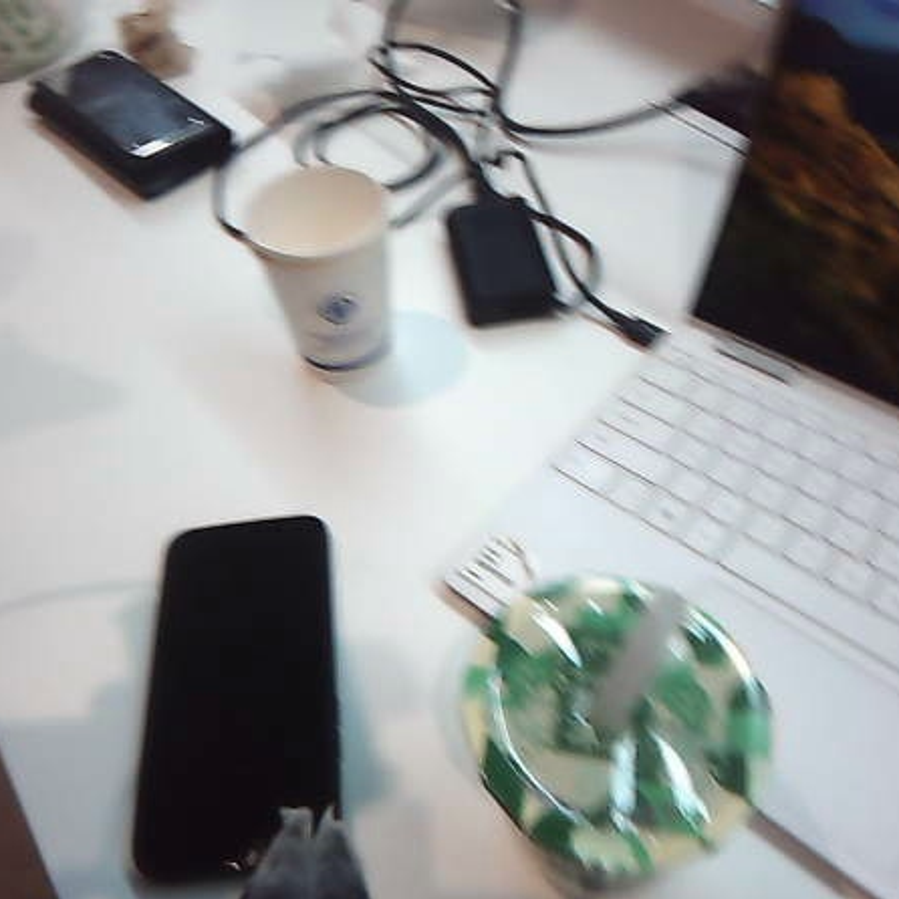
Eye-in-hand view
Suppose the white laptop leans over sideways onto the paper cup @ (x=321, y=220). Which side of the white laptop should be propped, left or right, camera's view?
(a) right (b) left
b
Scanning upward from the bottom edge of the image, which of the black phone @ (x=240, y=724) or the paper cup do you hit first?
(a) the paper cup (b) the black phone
b
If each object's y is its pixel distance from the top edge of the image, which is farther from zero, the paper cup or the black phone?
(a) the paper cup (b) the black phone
b
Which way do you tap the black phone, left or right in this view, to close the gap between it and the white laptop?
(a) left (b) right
b
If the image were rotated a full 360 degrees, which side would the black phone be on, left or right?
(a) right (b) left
b
